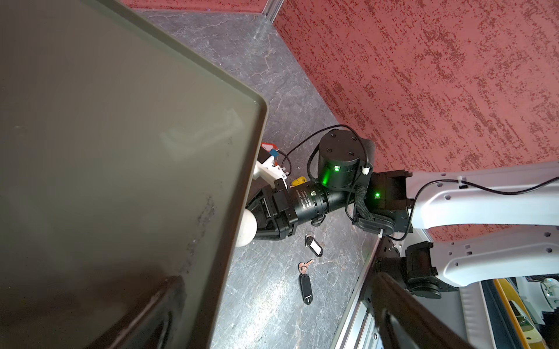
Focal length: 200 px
Distance from the end of the fingers to the black-tagged key seen at column 303, row 278, please.
Close to 31.4cm.
